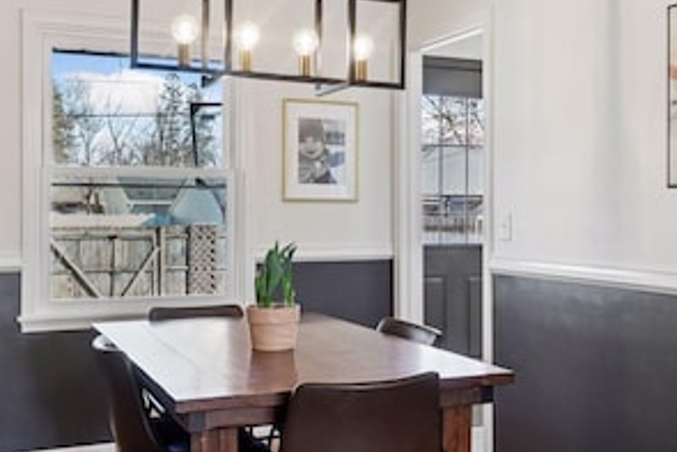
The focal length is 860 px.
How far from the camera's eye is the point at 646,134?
3.17 metres

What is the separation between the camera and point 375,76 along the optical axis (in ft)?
16.1

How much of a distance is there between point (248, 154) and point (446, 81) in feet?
5.49

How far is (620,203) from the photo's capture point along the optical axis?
3.28 m

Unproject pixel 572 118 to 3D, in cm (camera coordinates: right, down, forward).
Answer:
(96, -44, 353)

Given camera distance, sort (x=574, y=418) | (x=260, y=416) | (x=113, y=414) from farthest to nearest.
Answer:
(x=574, y=418), (x=113, y=414), (x=260, y=416)

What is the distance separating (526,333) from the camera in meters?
3.79

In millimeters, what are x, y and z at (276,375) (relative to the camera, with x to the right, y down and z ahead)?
(-163, 390, 2254)

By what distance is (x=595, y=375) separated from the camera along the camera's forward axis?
3.39 meters

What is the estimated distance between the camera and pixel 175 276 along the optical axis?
4.47m

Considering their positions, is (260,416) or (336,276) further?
(336,276)

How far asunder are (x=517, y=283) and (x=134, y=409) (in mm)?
1959

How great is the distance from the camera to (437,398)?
2.14 metres

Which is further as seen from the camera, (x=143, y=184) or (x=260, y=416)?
(x=143, y=184)

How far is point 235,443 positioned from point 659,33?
212cm

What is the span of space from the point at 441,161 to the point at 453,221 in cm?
40

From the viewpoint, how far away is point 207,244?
453 centimetres

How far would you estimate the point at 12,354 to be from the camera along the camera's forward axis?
404cm

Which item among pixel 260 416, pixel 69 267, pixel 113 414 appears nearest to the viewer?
pixel 260 416

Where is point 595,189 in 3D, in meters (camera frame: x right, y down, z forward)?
(1.01, -0.15, 3.41)

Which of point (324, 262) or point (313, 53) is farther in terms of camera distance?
point (324, 262)

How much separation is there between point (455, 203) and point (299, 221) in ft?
4.52

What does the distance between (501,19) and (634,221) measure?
1.25 m
